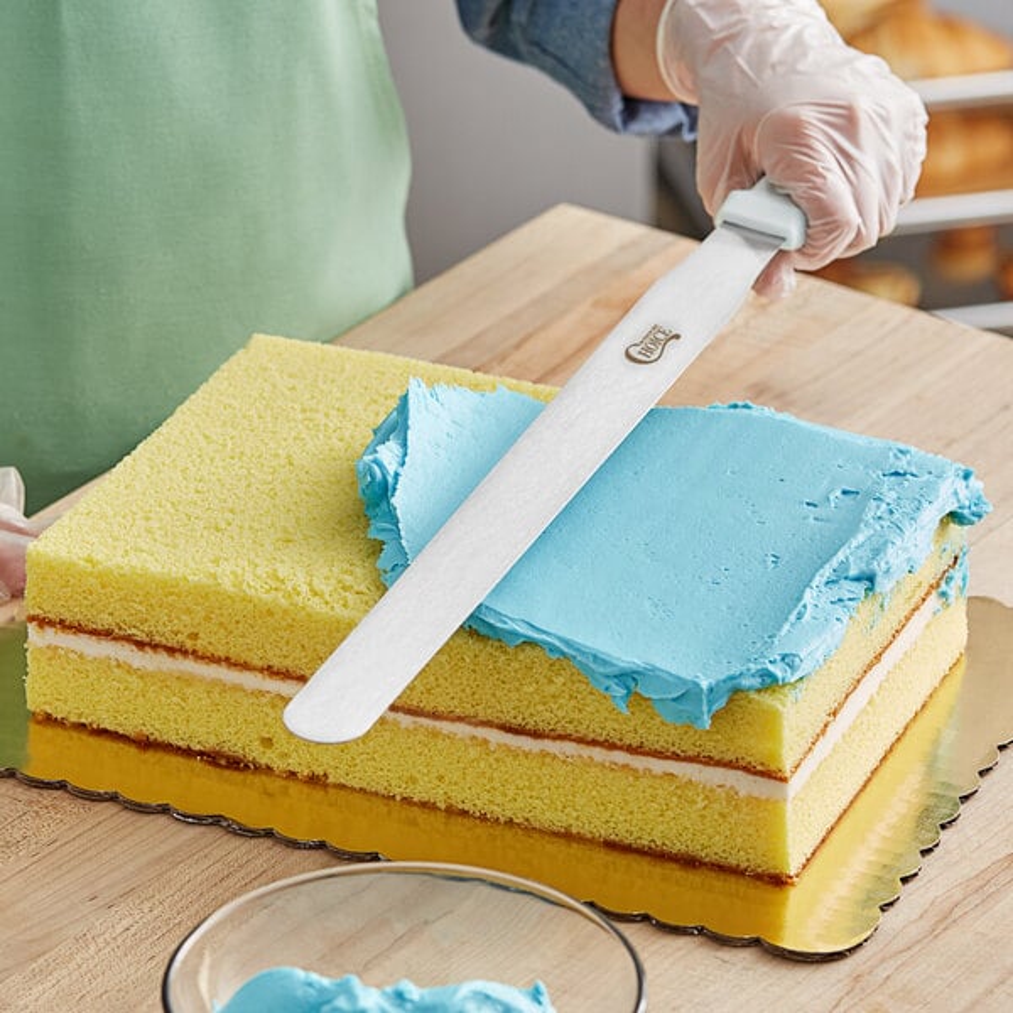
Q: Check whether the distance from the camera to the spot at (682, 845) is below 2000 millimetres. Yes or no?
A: yes
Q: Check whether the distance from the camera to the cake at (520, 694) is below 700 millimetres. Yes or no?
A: no
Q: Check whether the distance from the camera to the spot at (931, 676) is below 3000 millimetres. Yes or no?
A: yes
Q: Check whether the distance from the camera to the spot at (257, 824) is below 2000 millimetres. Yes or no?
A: yes
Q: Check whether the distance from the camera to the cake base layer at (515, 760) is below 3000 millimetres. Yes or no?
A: yes
